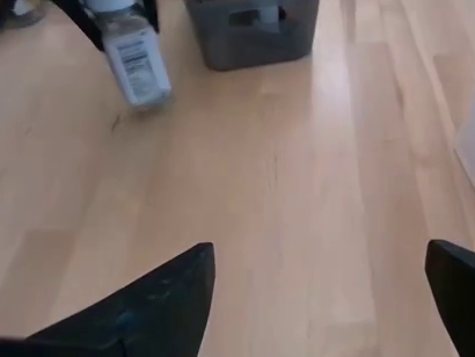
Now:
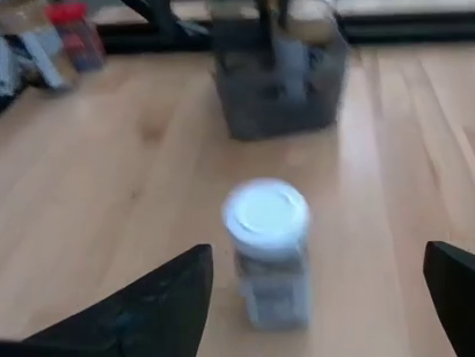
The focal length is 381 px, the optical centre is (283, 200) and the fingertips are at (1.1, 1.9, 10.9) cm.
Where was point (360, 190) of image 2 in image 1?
[331, 119]
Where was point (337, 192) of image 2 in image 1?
[310, 124]
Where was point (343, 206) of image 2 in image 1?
[315, 136]
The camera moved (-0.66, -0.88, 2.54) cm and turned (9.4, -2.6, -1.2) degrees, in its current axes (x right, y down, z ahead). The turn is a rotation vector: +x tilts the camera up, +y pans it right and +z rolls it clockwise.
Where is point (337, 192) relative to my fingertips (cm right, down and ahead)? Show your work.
Match in image 1: (310, 124)
Lens distortion: small
With the camera's turn undone = (310, 124) rotated by (-9.4, 2.6, 1.2) degrees = (328, 188)
Shift in x = 328 − 337 = -9 px, too small to triangulate
Depth ≈ 35.5 cm
Right of the camera = (x − centre x) × depth / focal length = (337 − 283) × 35.5 / 381 = 5.0 cm
Down from the camera = (y − centre y) × depth / focal length = (192 − 200) × 35.5 / 381 = -0.7 cm
Offset = (right, down, depth) − fingertips = (5.0, -0.7, 35.5) − (1.1, 1.9, 10.9) = (3.9, -2.6, 24.6) cm
Between the fingers? no
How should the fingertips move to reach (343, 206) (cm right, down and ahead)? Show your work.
Match in image 1: (315, 136)
Lens distortion: small, but the parallax is too slight for a reliable depth
Depth ≈ 34.3 cm
Right of the camera = (x − centre x) × depth / focal length = (343 − 283) × 34.3 / 381 = 5.4 cm
Down from the camera = (y − centre y) × depth / focal length = (206 − 200) × 34.3 / 381 = 0.5 cm
Offset = (right, down, depth) − fingertips = (5.4, 0.5, 34.3) − (1.1, 1.9, 10.9) = (4.3, -1.4, 23.4) cm
Between the fingers? no
